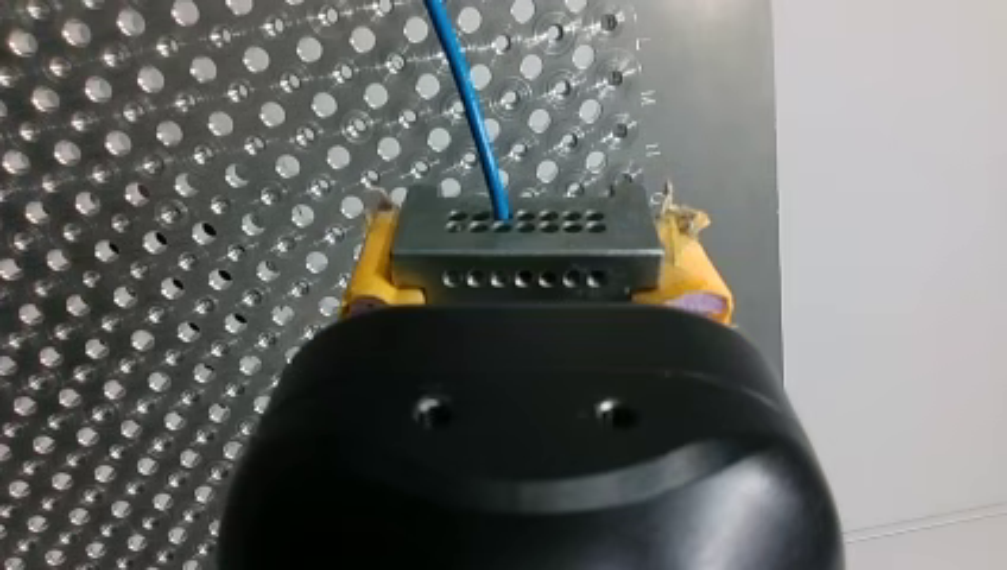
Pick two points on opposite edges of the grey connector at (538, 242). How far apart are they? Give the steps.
True size ≈ 4.8 cm
Edge pixels: (393, 242), (659, 242)
Size in the image = 659 − 393 = 266 px
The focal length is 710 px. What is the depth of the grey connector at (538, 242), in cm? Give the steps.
Depth = focal length × true size ÷ size in the image = 710 × 4.8 ÷ 266 = 12.8 cm
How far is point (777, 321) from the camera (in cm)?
31.7
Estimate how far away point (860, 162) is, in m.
0.30
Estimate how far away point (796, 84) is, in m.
0.28
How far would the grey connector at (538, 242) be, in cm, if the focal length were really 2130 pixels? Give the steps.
Depth = focal length × true size ÷ size in the image = 2130 × 4.8 ÷ 266 = 38.4 cm
